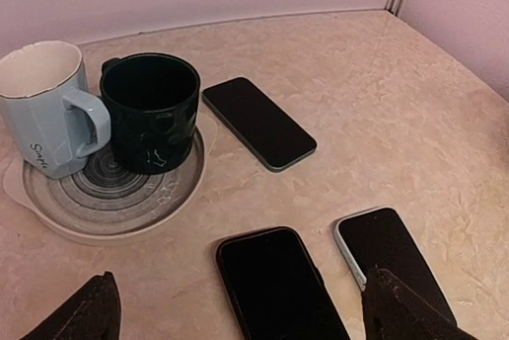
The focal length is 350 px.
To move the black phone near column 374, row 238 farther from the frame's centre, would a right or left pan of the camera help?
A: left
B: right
A: left
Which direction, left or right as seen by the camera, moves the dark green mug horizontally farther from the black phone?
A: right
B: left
B: left
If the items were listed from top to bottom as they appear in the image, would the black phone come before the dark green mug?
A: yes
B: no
B: no
